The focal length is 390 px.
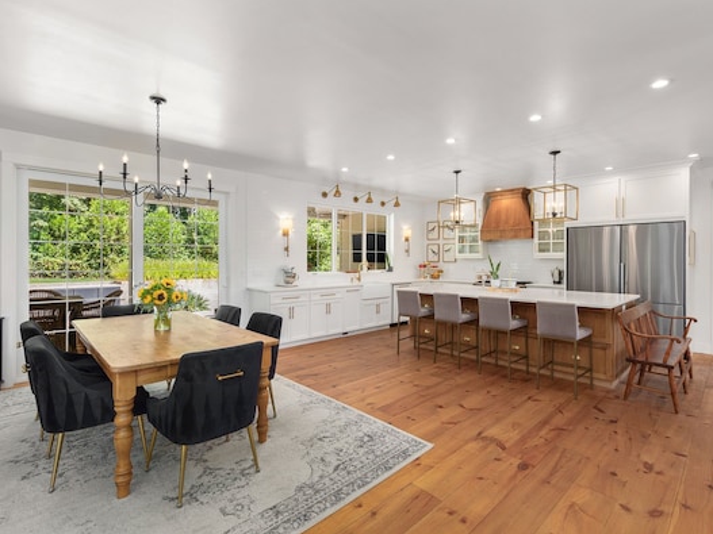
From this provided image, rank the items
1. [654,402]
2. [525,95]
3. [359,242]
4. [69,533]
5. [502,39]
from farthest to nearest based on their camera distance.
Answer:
[359,242] > [654,402] > [525,95] > [502,39] > [69,533]

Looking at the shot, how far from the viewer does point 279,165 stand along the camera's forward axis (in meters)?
5.24

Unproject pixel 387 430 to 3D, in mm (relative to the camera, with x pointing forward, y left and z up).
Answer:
(2971, -238, -1245)

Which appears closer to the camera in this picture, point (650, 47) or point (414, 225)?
point (650, 47)

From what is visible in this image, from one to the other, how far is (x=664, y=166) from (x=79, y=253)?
738cm

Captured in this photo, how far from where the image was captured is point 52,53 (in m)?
2.37

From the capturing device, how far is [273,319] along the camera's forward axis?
10.7 feet

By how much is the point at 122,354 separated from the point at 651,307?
582cm

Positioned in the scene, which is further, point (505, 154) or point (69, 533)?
point (505, 154)

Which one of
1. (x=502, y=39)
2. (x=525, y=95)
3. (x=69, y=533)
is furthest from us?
(x=525, y=95)

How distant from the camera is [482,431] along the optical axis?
117 inches

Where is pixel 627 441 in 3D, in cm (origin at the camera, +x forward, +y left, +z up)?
(280, -194, -125)

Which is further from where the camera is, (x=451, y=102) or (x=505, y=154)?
(x=505, y=154)

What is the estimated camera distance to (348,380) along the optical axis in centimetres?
420

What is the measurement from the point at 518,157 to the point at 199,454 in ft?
14.9

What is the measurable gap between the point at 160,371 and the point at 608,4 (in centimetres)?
311

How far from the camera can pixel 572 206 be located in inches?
236

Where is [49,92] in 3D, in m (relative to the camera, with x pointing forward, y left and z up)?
(2.94, 2.34, 1.33)

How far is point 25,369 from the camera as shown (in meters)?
4.06

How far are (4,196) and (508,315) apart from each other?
5.26m

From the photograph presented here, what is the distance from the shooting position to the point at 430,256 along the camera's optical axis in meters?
8.55

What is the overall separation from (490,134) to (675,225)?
3137 mm

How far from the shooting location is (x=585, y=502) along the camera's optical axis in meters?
2.13
